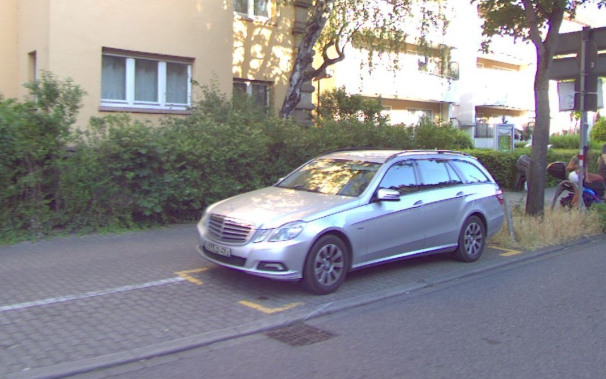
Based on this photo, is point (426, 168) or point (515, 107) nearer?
point (426, 168)

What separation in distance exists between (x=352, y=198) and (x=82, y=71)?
24.3ft

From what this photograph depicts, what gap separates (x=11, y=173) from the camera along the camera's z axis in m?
8.55

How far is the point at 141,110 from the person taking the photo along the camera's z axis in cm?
1240

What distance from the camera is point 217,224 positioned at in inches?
255

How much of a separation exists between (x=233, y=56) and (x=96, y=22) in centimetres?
586

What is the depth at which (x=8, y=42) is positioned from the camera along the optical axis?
11.9 meters

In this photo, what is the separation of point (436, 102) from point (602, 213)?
1962 cm

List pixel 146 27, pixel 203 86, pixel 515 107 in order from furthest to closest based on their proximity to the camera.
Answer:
1. pixel 515 107
2. pixel 203 86
3. pixel 146 27

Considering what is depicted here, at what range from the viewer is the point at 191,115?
1088cm

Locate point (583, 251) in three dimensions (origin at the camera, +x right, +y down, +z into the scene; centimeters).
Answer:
(408, 84, 928)

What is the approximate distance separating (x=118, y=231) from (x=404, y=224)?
15.6 feet

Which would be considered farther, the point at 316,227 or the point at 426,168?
the point at 426,168

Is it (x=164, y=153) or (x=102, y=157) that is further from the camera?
(x=164, y=153)

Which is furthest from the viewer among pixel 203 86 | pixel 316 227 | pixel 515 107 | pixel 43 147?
pixel 515 107

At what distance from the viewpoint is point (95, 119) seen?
9.50 metres

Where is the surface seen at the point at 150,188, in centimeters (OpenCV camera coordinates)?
(-267, -2, 963)

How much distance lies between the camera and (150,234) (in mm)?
8972

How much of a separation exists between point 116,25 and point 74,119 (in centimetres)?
338

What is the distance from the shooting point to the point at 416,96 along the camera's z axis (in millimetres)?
28629

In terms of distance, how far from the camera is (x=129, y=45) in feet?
39.5

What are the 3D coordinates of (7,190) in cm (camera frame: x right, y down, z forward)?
(-455, 4, 812)

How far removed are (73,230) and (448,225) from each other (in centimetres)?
577
